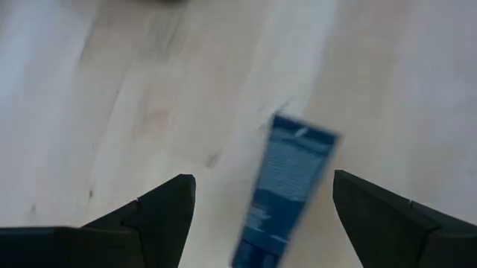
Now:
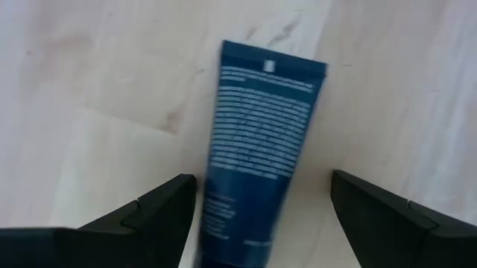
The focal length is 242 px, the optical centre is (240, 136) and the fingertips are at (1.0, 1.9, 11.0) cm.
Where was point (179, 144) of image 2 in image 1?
[216, 175]
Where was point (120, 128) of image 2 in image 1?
[179, 164]
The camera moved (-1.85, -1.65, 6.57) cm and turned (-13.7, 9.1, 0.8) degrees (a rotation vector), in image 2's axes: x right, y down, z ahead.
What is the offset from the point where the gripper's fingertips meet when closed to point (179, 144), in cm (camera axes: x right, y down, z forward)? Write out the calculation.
Match in image 1: (216, 175)
Lens distortion: small
Corrected for the turn = (216, 175) rotated by (13.7, -9.1, -0.8) degrees = (177, 118)
Disparity in y = 118 - 144 = -26 px
Pixels from centre = 118 - 136 = -18 px
Depth = (focal length × move down - pixels from centre × move ahead) / disparity = (242 × (-1.65) - (-18) × 6.57) / (-26) = (-399.3 - (-118.26)) / (-26) = -281.04 / (-26) = 10.8 cm
Right of the camera = (x - centre x) × depth / focal length = (179 - 240) × 10.8 / 242 = -2.7 cm
Down from the camera = (y - centre y) × depth / focal length = (144 - 136) × 10.8 / 242 = 0.4 cm
From the fingertips = (right, down, depth) - fingertips = (-2.7, 0.4, 10.8) - (1.0, 1.9, 11.0) = (-3.7, -1.5, -0.2) cm
Would the fingertips close on that exact spot? maybe
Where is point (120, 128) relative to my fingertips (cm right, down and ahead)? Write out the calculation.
Match in image 1: (179, 164)
Lens distortion: small
Corrected for the turn = (179, 164) rotated by (13.7, -9.1, -0.8) degrees = (136, 107)
Disparity in y = 107 - 128 = -21 px
Pixels from centre = 107 - 136 = -29 px
Depth = (focal length × move down - pixels from centre × move ahead) / disparity = (242 × (-1.65) - (-29) × 6.57) / (-21) = (-399.3 - (-190.53)) / (-21) = -208.77 / (-21) = 9.9 cm
Right of the camera = (x - centre x) × depth / focal length = (120 - 240) × 9.9 / 242 = -4.9 cm
Down from the camera = (y - centre y) × depth / focal length = (128 - 136) × 9.9 / 242 = -0.3 cm
From the fingertips = (right, down, depth) - fingertips = (-4.9, -0.3, 9.9) - (1.0, 1.9, 11.0) = (-5.9, -2.2, -1.1) cm
Would the fingertips close on that exact spot? no
